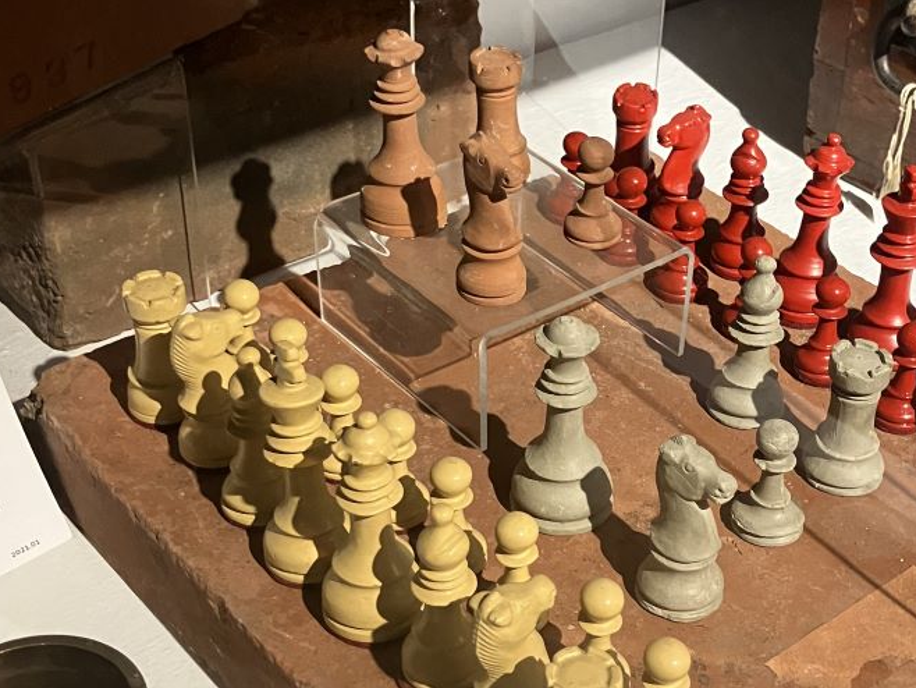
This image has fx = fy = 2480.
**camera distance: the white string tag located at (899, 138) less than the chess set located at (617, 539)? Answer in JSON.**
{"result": false}

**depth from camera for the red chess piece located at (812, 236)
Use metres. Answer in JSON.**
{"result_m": 0.899}

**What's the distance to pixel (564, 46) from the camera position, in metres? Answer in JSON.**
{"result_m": 0.992}

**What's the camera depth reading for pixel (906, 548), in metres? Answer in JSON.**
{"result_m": 0.810}

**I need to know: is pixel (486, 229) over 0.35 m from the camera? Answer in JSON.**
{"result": true}

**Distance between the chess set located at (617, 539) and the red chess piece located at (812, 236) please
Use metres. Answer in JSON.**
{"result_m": 0.163}

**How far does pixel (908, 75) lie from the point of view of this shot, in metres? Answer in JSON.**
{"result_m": 0.992}

